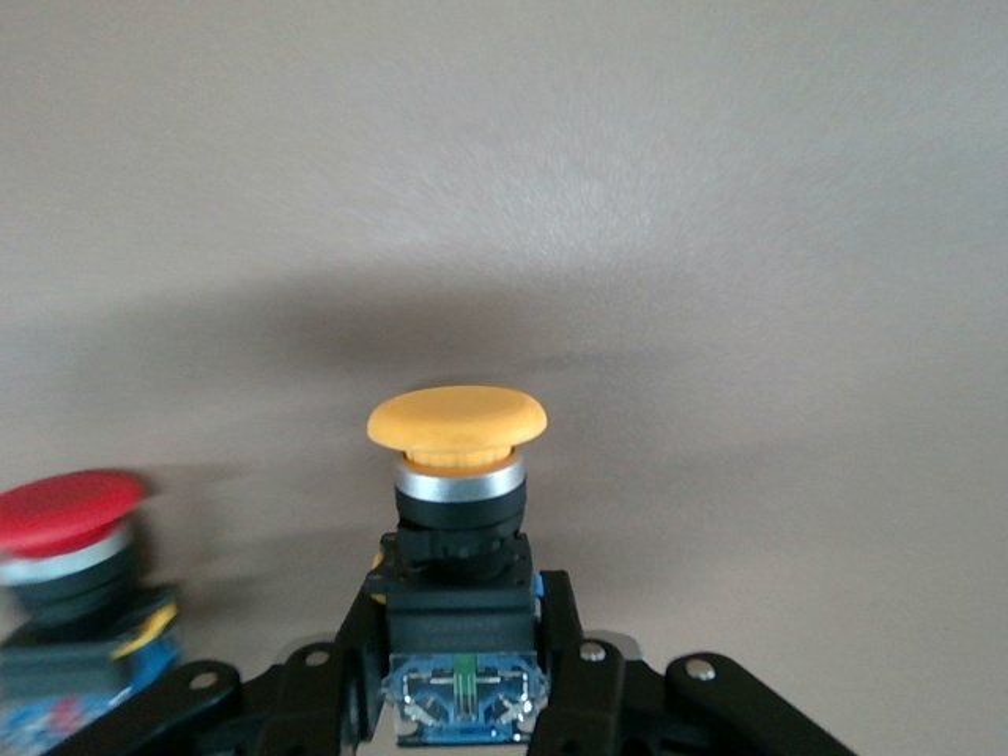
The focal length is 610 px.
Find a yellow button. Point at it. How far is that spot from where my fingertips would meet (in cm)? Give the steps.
Where the fingertips would meet: at (467, 602), depth: about 16.4 cm
Yellow button: at (449, 426), depth: about 13.5 cm
Forward = object depth - fingertip depth = 13.5 - 16.4 = -2.9 cm
Right of the fingertips: about -0.2 cm
Down from the fingertips: about -5.0 cm
Total distance = sqrt(forward^2 + right^2 + down^2) = sqrt((-2.9)^2 + (-0.2)^2 + (-5.0)^2) = 5.8 cm
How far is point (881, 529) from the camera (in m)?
0.205
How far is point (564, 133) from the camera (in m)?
0.176
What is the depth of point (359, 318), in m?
0.182
